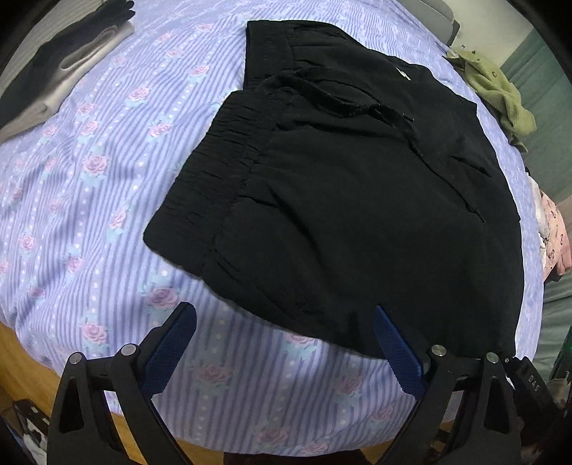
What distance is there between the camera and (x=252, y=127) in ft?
0.423

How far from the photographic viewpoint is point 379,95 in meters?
0.172

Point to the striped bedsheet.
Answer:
(89,186)

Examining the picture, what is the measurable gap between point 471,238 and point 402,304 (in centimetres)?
11.1

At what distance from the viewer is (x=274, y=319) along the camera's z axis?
0.410ft

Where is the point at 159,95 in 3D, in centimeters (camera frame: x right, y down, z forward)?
(-11.3, -13.5, 14.5)

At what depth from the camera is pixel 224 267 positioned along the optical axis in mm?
120

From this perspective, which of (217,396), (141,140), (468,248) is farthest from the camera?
(468,248)

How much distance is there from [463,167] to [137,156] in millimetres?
325

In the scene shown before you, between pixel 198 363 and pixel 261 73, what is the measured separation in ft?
0.766

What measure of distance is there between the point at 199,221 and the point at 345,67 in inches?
8.36

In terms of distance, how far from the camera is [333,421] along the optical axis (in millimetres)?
120

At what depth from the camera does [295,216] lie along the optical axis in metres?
0.124

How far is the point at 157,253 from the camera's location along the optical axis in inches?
4.85

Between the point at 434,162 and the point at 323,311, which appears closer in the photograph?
the point at 323,311

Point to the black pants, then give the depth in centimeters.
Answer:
[358, 200], 12.8 centimeters

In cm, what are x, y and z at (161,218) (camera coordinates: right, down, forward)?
(-7.5, -1.5, 12.0)

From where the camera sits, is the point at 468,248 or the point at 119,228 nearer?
the point at 119,228

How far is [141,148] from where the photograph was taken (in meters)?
0.133
